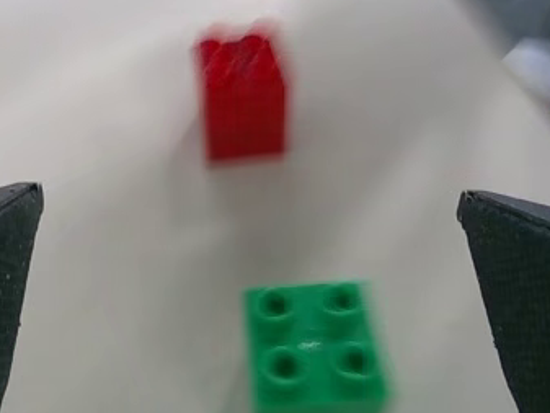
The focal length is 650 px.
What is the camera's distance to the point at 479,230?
10.4cm

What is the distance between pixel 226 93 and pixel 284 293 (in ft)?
0.292

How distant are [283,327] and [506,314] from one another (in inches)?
2.90

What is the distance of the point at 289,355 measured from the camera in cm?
15.4

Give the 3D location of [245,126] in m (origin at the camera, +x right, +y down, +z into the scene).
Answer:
(-0.011, -0.030, 0.238)

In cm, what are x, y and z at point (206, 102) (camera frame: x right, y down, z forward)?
(-2.5, -3.8, 22.9)

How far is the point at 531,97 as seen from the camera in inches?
10.69

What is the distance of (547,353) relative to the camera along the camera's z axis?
8.4cm

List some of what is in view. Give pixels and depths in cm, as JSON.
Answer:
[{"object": "red cube", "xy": [242, 93], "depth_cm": 22.7}]

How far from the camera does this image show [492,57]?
28.8 cm

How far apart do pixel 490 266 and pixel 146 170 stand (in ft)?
0.547

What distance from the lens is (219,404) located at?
0.594 feet

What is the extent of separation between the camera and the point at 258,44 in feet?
0.784

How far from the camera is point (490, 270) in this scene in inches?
3.94
